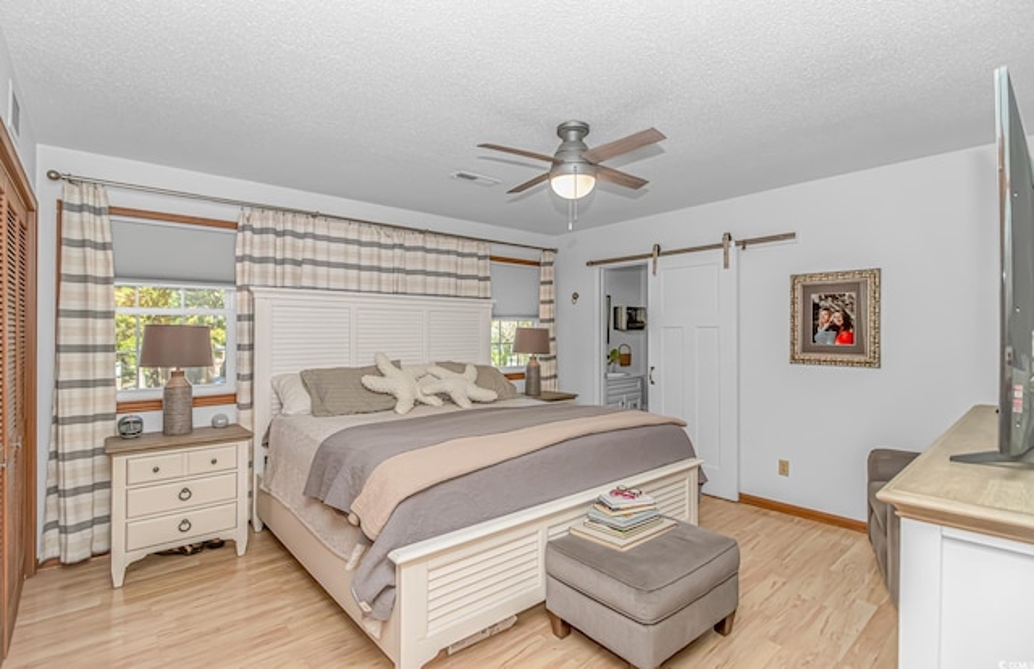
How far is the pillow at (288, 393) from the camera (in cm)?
355.8
